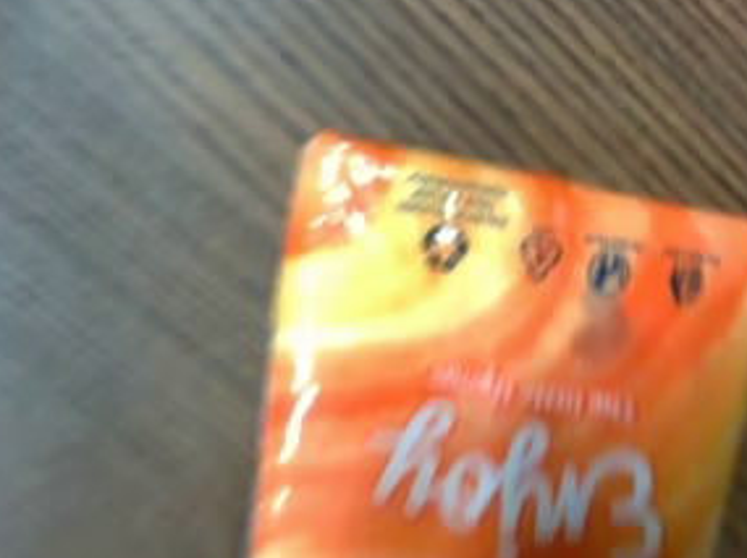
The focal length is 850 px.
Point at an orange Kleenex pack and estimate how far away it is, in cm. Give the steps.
Position in the image: (520, 313)
Edge pixels: (260, 456), (713, 541)
Size in the image = √((713 - 260)² + (541 - 456)²) = 461 px
Real size ≈ 5.0 cm
Depth = focal length × real size / size in the image = 850 × 5.0 / 461 = 9.2 cm
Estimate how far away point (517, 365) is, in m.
0.089
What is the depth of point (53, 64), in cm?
10.7
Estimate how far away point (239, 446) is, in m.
0.116
